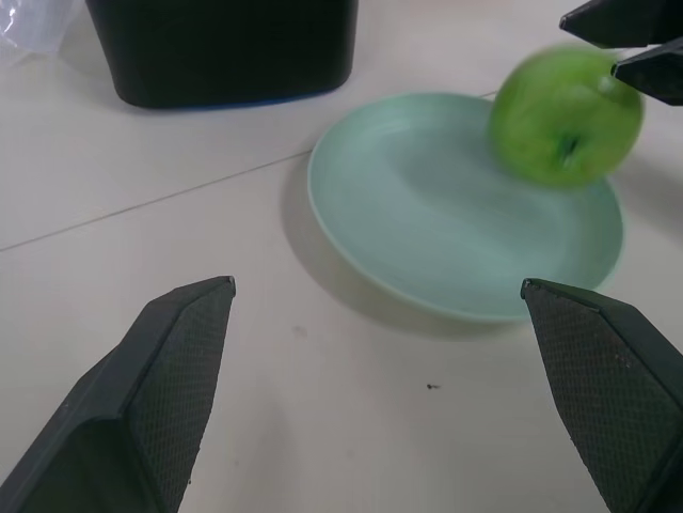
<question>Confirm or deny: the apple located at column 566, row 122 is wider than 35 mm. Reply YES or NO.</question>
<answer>YES.</answer>
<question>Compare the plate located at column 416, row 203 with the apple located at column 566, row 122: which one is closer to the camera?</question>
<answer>The apple.</answer>
